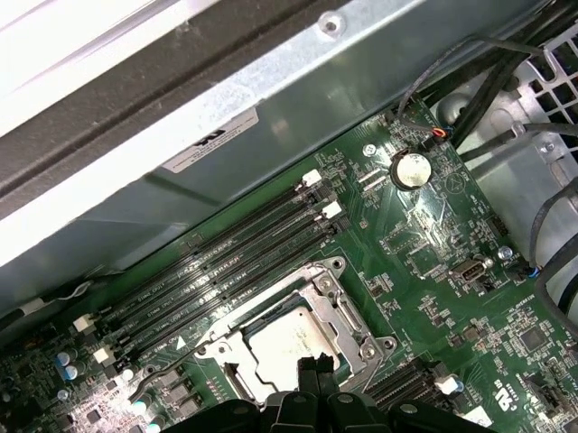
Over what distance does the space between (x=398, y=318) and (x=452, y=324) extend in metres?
0.032

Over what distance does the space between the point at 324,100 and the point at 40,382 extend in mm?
225

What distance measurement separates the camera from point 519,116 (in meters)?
0.230

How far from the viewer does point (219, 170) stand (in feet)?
0.445

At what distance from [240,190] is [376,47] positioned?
112 millimetres

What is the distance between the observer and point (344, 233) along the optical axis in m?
0.211

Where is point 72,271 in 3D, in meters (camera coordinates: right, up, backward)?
(-0.098, -0.022, -0.161)

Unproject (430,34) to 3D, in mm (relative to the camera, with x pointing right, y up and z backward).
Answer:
(54, 71, -134)

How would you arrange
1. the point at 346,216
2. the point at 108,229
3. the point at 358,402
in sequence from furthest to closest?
the point at 346,216 > the point at 108,229 > the point at 358,402

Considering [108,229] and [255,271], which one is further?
[255,271]

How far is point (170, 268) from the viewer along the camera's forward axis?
207 millimetres

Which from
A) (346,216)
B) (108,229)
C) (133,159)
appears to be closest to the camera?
(133,159)

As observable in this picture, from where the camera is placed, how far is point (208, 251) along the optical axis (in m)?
0.209

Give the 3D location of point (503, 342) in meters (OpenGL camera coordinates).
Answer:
(0.128, -0.072, -0.210)

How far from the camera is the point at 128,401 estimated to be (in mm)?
208

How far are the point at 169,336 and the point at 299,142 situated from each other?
133 mm

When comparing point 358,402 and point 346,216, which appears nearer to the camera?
point 358,402

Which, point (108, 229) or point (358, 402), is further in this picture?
point (108, 229)

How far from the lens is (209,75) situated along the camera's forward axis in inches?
2.43

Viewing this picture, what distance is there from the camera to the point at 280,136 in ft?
0.469

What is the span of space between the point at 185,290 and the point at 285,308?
5.9 cm

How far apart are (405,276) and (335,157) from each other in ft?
0.268

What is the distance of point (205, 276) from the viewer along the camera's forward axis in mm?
209
